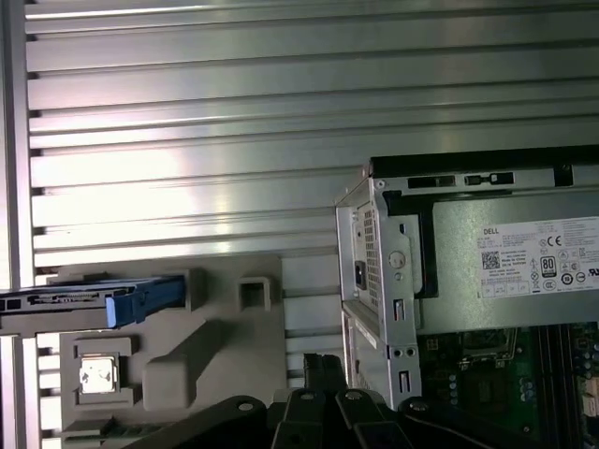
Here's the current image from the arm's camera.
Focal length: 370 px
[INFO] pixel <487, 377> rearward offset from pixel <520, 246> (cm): 13.4
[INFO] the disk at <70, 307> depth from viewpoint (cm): 21.1
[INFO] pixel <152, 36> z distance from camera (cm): 37.9
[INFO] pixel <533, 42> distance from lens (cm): 38.8
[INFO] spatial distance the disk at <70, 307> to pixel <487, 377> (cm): 35.2
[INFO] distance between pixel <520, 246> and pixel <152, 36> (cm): 38.7
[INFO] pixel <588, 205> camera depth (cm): 21.6
